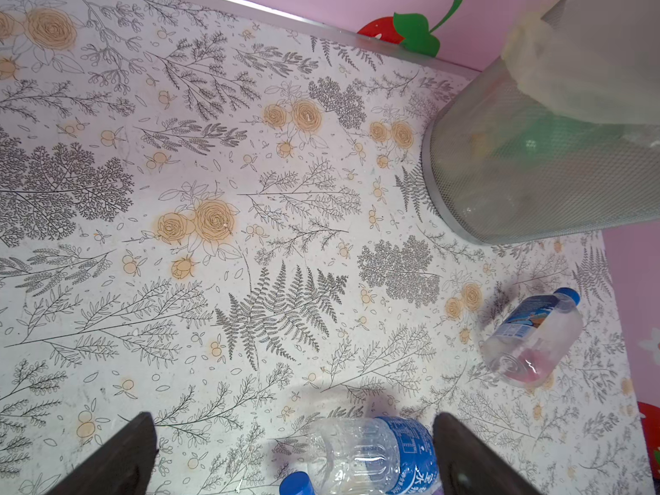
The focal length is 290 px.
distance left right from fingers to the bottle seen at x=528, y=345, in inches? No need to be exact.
From here, 11 in right.
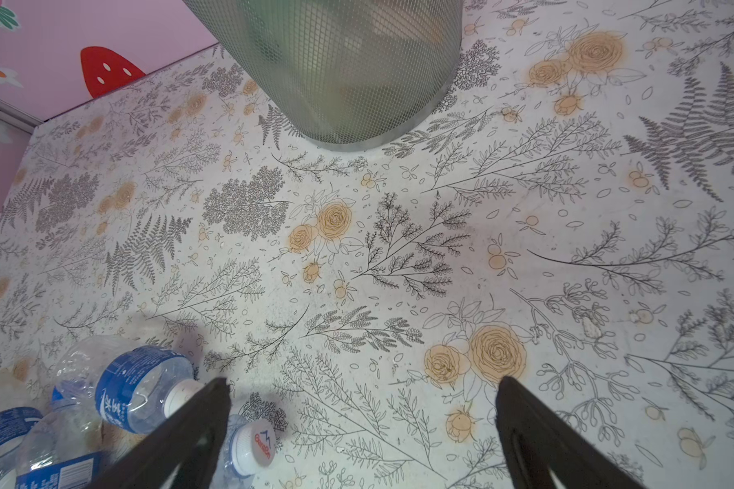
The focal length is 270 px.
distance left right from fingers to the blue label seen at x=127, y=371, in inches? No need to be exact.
From here, 8 in left.
